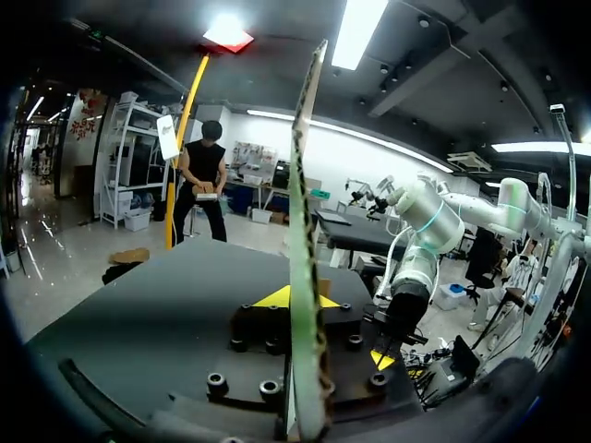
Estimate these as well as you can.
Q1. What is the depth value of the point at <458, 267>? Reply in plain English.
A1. The point at <458, 267> sits about 365 centimetres away.

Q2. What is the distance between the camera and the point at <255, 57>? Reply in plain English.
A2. Somewhere near 266 centimetres.

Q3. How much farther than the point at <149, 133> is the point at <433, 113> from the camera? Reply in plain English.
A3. Just about 90 centimetres.

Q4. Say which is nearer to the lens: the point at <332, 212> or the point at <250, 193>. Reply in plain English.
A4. Should be the point at <332, 212>.

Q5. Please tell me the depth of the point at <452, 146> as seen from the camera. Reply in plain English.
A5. Around 397 centimetres.

